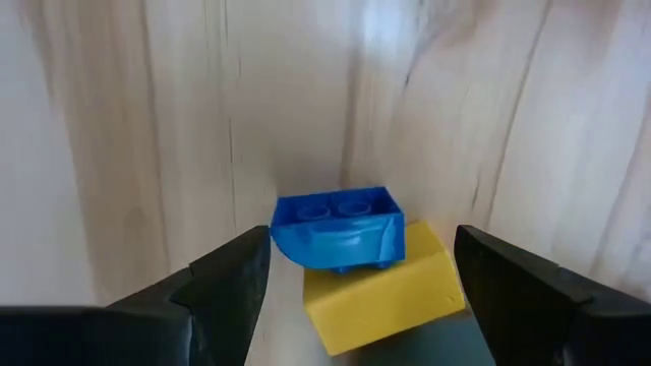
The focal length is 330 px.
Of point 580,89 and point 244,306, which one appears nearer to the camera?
point 244,306

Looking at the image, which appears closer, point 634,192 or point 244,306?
point 244,306

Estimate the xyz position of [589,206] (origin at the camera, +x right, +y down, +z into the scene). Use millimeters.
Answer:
(124, 10, 156)

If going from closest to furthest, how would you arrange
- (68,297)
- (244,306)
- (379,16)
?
(244,306), (379,16), (68,297)

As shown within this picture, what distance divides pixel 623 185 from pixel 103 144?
0.232 m

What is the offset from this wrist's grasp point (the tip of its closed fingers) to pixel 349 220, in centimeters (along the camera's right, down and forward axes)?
(-0.4, -0.6, 0.8)

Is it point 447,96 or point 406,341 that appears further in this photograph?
point 406,341

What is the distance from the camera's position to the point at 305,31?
125mm

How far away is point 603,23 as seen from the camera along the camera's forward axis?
13.1 centimetres

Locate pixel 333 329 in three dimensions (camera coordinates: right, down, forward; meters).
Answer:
(0.001, 0.058, 0.131)

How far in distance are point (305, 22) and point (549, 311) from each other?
0.118 m

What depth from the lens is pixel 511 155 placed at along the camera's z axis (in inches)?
5.73

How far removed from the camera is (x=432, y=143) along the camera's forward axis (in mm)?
142

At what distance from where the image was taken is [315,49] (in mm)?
128

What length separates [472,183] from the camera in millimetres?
148

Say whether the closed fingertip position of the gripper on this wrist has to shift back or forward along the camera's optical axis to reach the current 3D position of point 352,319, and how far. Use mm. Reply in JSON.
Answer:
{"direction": "forward", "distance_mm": 21}

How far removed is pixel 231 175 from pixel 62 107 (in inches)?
2.74

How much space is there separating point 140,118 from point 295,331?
0.122m

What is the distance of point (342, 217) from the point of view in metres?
0.123

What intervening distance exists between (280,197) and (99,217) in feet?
0.262

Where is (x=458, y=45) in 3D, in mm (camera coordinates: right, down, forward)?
(51, -56, 130)

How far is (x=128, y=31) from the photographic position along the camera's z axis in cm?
12.1

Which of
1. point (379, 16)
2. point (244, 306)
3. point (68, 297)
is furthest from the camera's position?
point (68, 297)

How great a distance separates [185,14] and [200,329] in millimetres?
112

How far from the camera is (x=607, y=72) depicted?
137 millimetres

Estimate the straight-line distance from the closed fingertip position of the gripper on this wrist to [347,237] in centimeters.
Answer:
0.8

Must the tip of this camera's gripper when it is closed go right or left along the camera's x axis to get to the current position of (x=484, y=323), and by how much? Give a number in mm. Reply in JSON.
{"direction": "right", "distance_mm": 31}
